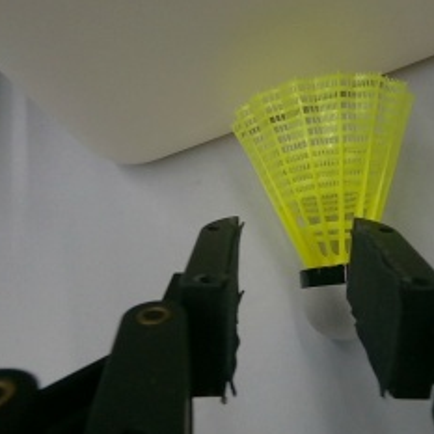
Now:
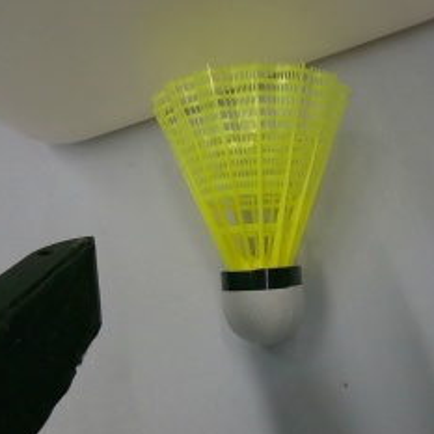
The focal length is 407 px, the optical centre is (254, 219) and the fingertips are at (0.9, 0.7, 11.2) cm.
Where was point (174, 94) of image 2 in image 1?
[259, 105]
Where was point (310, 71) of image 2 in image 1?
[385, 80]
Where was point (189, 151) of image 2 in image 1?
[271, 157]
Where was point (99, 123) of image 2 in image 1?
[173, 142]
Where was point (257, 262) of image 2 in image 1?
[337, 258]
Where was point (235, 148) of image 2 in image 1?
[319, 150]
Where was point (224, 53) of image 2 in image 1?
[298, 71]
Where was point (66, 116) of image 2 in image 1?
[144, 135]
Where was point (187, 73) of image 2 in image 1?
[272, 86]
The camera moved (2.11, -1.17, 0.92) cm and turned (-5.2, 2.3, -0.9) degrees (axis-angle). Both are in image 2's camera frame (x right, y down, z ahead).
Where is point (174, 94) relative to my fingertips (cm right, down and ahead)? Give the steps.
Match in image 1: (259, 105)
Lens distortion: small
With the camera's turn undone = (259, 105) rotated by (5.2, -2.3, 0.9) degrees = (245, 64)
Shift in x = 245 - 174 = 71 px
Pixels from centre = 245 - 254 = -9 px
Depth = (focal length × move right - pixels from centre × move ahead) / shift = (407 × 2.11 - (-9) × 0.92) / 71 = (858.77 - (-8.28)) / 71 = 867.05 / 71 = 12.2 cm
Right of the camera = (x - centre x) × depth / focal length = (174 - 254) × 12.2 / 407 = -2.4 cm
Down from the camera = (y - centre y) × depth / focal length = (94 - 219) × 12.2 / 407 = -3.7 cm
Offset = (right, down, depth) - fingertips = (-2.4, -3.7, 12.2) - (0.9, 0.7, 11.2) = (-3.3, -4.4, 1.0) cm
Would closing now pinch that exact spot? no
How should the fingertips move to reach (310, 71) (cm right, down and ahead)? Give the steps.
Match in image 1: (385, 80)
Lens distortion: small
With the camera's turn undone = (385, 80) rotated by (5.2, -2.3, 0.9) degrees = (374, 41)
Shift in x = 374 - 310 = 64 px
Pixels from centre = 374 - 254 = 120 px
Depth = (focal length × move right - pixels from centre × move ahead) / shift = (407 × 2.11 - 120 × 0.92) / 64 = (858.77 - 110.4) / 64 = 748.37 / 64 = 11.7 cm
Right of the camera = (x - centre x) × depth / focal length = (310 - 254) × 11.7 / 407 = 1.6 cm
Down from the camera = (y - centre y) × depth / focal length = (71 - 219) × 11.7 / 407 = -4.3 cm
Offset = (right, down, depth) - fingertips = (1.6, -4.3, 11.7) - (0.9, 0.7, 11.2) = (0.7, -5.0, 0.5) cm
Would closing now pinch that exact spot? no
